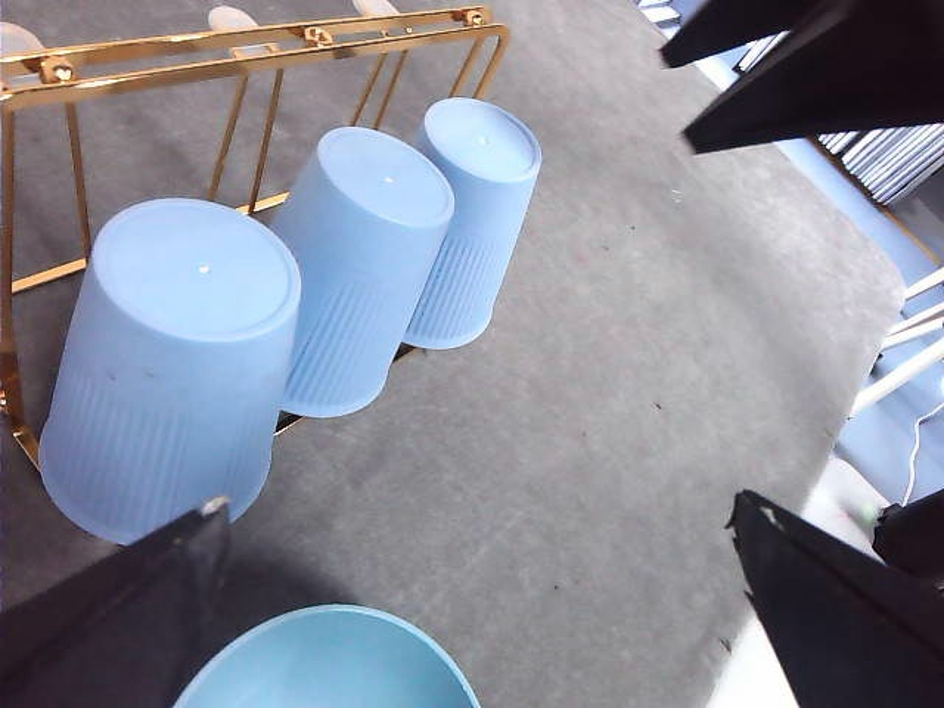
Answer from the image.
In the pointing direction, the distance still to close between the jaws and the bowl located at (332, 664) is 10.9cm.
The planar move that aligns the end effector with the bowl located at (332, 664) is 6.3cm left and 14.5cm down.
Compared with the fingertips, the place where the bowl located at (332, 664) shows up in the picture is lower.
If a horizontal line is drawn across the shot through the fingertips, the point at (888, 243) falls above it.
